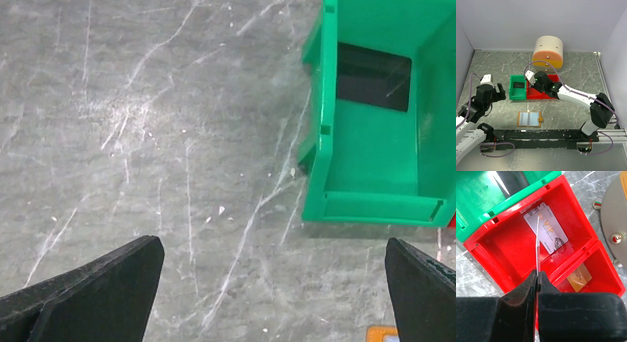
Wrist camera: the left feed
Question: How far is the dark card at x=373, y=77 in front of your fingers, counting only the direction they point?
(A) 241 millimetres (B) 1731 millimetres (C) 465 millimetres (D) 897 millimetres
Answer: A

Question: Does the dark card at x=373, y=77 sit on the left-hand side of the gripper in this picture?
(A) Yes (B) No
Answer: B

